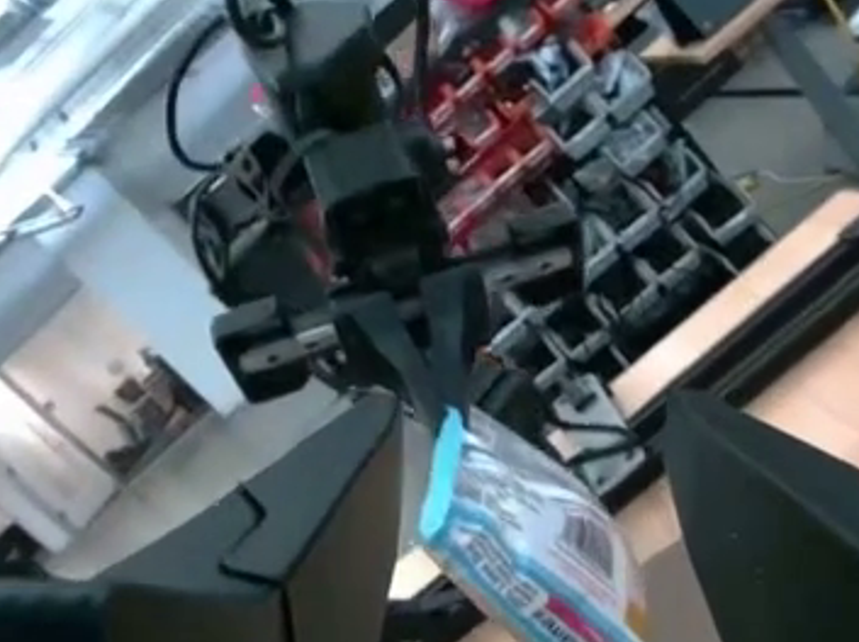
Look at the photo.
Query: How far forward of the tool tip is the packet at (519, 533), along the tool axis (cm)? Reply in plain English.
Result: In the pointing direction, the distance still to close between the jaws and the packet at (519, 533) is 14 centimeters.
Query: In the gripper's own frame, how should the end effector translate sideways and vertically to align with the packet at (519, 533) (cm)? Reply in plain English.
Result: The sideways and vertical offset from the gripper's axis to the packet at (519, 533) is 1 centimeter right and 13 centimeters down.
